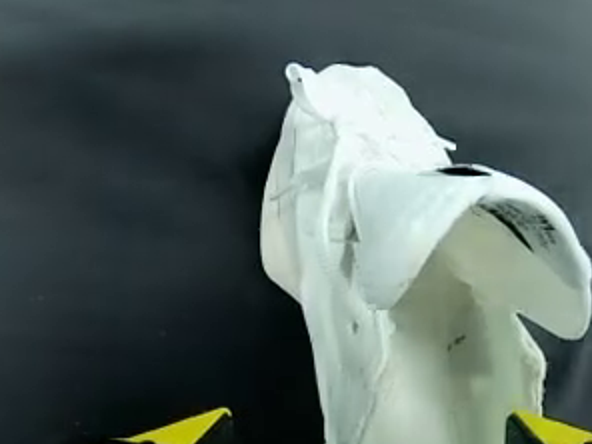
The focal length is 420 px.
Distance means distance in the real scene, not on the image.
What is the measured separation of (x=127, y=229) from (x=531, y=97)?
316mm

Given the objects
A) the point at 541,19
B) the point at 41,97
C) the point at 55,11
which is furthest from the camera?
the point at 541,19

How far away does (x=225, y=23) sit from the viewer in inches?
11.76

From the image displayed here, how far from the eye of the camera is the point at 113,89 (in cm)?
26.8

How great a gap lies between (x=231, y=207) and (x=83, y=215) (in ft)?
0.302

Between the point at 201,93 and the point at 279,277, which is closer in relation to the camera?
the point at 279,277

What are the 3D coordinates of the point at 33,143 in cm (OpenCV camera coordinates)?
(-18.4, -5.7, 24.8)

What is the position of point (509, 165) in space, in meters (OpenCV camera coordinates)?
(0.148, -0.043, 0.269)

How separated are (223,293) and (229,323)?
0.016m

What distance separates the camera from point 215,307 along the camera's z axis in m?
0.218

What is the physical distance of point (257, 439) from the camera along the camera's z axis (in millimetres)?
193

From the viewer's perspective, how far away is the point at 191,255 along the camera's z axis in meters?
0.227

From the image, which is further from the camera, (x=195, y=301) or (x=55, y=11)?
(x=55, y=11)

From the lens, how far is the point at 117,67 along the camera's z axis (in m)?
0.276

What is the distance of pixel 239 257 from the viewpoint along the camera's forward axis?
0.229 meters

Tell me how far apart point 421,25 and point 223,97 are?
0.179m

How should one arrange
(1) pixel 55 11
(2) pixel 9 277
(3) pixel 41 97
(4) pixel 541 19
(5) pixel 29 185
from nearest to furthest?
(2) pixel 9 277
(5) pixel 29 185
(3) pixel 41 97
(1) pixel 55 11
(4) pixel 541 19

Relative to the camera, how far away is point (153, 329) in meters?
0.210

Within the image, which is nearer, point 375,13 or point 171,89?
point 171,89

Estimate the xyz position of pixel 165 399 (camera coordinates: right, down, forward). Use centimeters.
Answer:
(-7.0, 8.8, 19.7)

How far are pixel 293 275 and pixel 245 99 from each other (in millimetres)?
128

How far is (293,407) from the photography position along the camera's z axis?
7.88 inches

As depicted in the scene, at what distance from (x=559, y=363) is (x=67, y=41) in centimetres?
42.9
